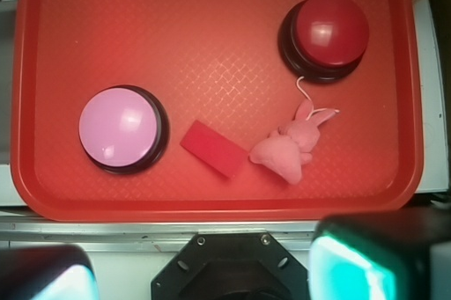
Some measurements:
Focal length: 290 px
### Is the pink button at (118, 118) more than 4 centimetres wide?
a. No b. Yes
b. Yes

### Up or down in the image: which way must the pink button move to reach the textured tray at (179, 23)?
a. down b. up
b. up

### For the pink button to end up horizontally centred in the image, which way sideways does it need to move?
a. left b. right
b. right

